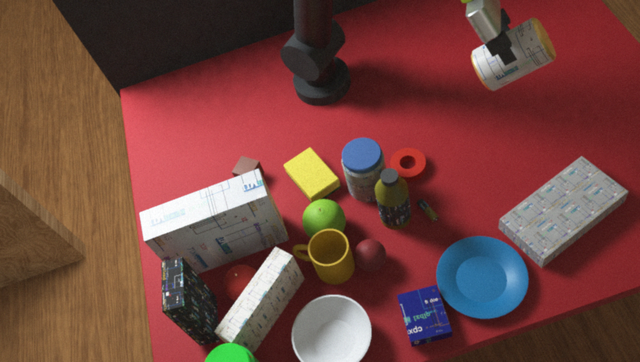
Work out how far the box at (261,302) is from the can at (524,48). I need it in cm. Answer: 57.2 centimetres.
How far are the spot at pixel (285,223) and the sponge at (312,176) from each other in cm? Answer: 10.6 centimetres.
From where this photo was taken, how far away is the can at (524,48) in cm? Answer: 91.2 centimetres.
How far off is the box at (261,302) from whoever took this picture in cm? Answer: 98.9 centimetres.
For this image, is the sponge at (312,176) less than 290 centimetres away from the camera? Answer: Yes.
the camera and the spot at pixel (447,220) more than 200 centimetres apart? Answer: No.
